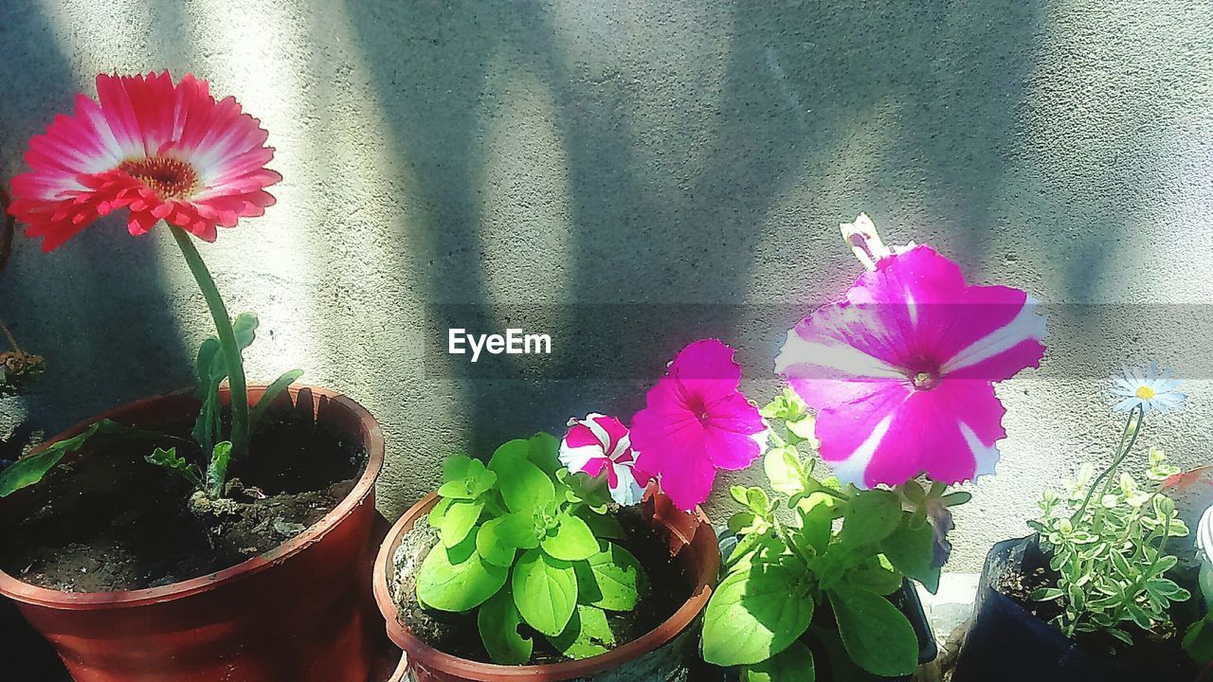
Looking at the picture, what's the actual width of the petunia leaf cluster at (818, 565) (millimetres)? 110 millimetres.
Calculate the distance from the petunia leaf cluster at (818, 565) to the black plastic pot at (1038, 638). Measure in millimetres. 96 millimetres.
